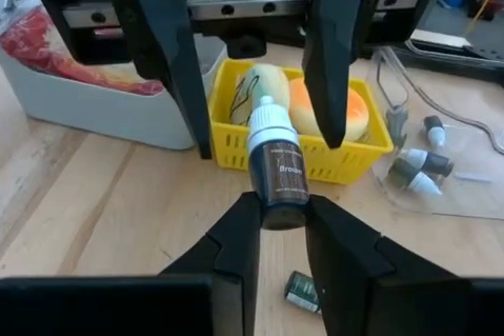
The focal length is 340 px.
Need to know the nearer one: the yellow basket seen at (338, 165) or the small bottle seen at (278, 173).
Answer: small bottle
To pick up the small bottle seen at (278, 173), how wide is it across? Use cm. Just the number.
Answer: 1.7
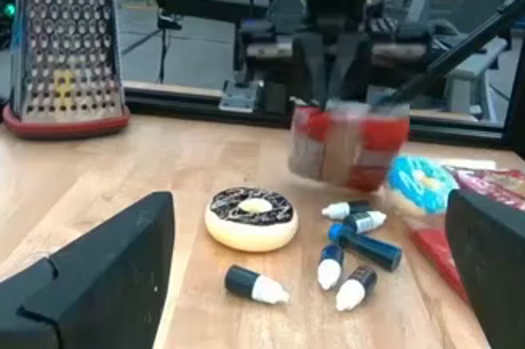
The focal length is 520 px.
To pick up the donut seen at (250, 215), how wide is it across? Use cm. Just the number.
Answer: 7.9
